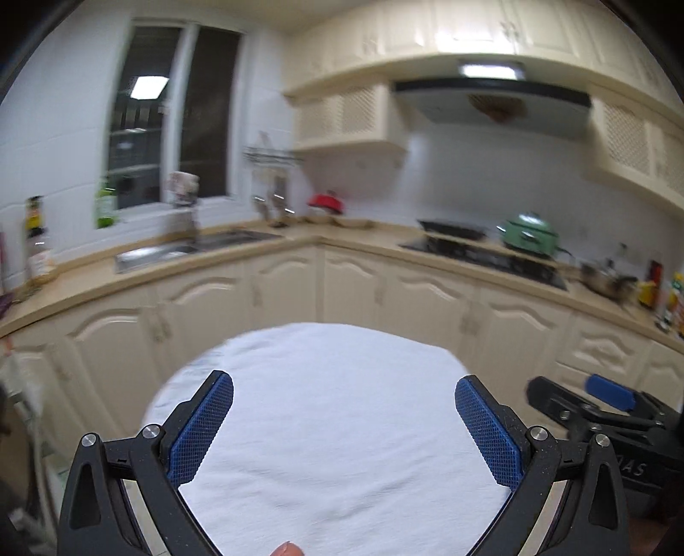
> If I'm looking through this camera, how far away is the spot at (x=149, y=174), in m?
I'd estimate 1.149 m.
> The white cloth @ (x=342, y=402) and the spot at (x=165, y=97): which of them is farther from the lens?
That would be the spot at (x=165, y=97).
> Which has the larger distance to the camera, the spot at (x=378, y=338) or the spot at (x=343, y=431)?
The spot at (x=378, y=338), it's more distant.
